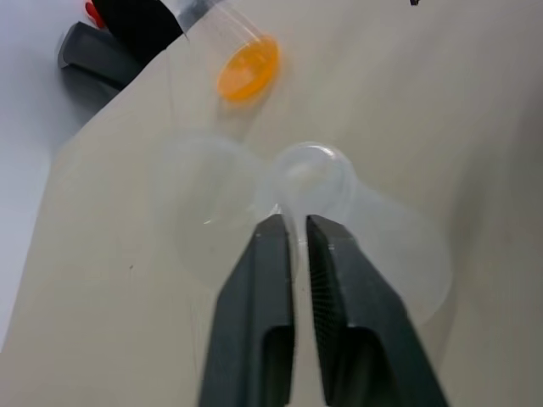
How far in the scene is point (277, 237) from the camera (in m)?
0.077

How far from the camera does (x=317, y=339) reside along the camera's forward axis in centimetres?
7.6

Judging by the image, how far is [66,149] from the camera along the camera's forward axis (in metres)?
0.903

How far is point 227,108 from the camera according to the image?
443mm

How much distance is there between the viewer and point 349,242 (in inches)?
2.96

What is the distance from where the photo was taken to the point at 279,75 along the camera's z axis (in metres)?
0.411

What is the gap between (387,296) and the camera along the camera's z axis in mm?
65

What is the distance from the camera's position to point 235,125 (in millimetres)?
412
